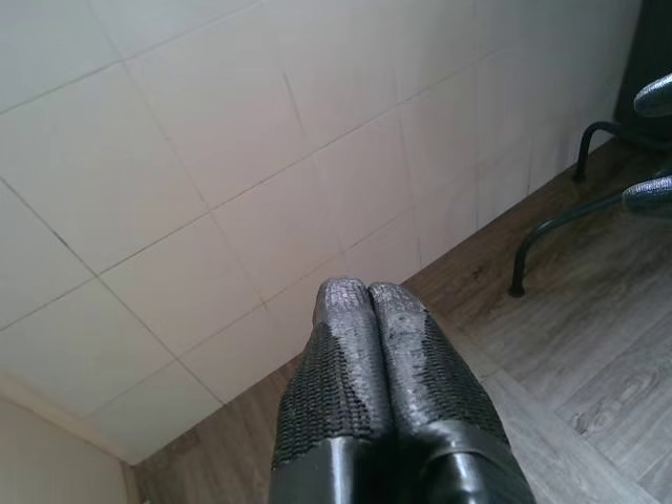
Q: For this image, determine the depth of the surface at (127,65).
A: 51.2 centimetres
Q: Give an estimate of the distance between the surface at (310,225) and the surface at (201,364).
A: 35.6 centimetres
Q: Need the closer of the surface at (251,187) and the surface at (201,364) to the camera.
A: the surface at (251,187)
